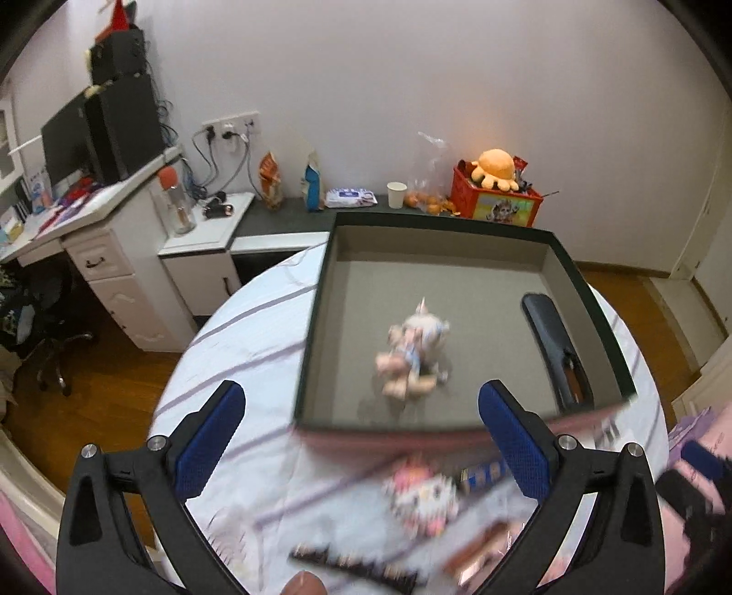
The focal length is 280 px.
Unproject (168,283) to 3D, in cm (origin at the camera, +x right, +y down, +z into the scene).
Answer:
(-74.1, -7.0, 90.9)

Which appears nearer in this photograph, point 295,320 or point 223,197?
point 295,320

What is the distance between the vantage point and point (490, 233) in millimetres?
306

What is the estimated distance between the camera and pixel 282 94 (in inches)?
31.59

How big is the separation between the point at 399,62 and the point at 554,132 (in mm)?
738

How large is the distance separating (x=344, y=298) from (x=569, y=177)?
4.603ft

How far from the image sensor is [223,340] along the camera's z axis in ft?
0.840

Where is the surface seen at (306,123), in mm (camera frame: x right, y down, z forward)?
(-200, -670, 896)

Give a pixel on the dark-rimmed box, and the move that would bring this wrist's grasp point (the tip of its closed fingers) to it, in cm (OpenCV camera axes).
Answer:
[316,321], offset (-3.3, -2.0, 8.5)

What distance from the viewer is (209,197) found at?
1.045 meters

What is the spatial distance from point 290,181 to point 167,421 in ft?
3.508

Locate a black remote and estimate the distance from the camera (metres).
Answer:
(554, 343), 0.232 metres

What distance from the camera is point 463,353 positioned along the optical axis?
0.246 meters

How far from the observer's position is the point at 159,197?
0.774 m

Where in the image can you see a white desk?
[115,256]

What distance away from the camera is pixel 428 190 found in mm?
1027

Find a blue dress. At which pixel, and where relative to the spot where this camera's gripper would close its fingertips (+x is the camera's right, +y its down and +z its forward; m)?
(414, 353), offset (0.040, 0.003, 0.071)

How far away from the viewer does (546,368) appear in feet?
0.751

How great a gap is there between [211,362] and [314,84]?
100.0 cm

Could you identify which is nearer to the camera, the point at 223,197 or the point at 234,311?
the point at 234,311

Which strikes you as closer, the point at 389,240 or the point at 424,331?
the point at 424,331
